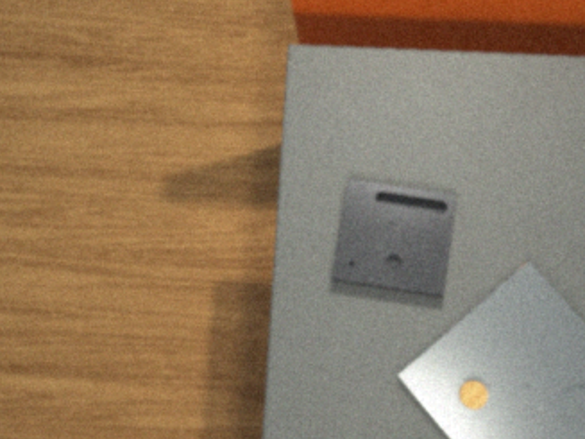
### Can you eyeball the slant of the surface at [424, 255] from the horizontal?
Roughly 0 deg.

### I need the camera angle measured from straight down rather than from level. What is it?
Roughly 11 deg.

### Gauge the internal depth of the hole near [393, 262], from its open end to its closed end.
Roughly 0.010 meters.

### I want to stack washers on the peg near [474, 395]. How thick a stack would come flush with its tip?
Roughly 0.017 meters.

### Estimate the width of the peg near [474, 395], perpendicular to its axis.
Roughly 0.027 meters.

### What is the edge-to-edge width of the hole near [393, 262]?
Roughly 0.017 meters.

